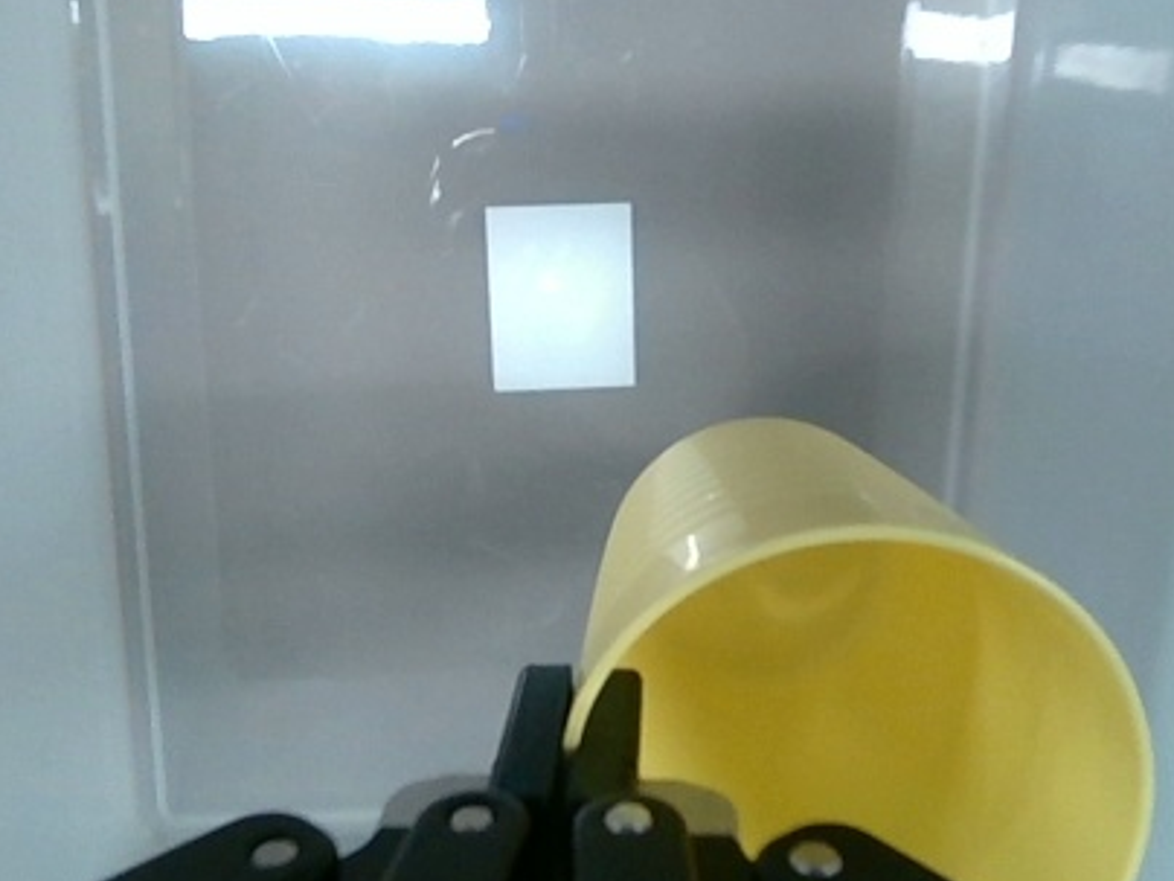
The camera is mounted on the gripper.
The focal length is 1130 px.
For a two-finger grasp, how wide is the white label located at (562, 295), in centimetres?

I'd say 3.7 cm.

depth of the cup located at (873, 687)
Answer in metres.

About 0.217 m.

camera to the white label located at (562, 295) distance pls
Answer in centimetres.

That's 27.9 cm.

